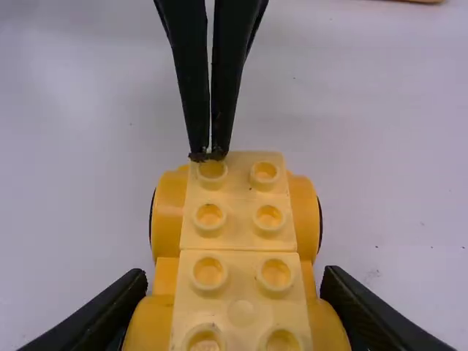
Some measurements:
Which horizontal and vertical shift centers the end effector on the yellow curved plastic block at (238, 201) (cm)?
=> 0.0 to the right; 3.1 up
